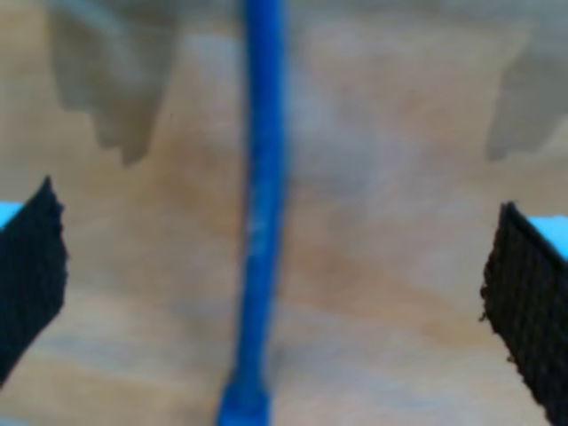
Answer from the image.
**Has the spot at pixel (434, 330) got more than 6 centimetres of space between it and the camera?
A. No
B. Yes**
B.

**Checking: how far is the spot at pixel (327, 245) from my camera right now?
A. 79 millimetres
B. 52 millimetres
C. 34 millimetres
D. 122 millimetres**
D.

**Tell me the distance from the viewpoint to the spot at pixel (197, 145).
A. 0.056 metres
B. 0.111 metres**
B.

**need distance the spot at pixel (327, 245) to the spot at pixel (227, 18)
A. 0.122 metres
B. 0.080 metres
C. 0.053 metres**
C.

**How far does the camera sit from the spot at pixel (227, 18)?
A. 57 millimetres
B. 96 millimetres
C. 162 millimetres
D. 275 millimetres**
B.

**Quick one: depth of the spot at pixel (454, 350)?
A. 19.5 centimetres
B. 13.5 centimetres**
B.

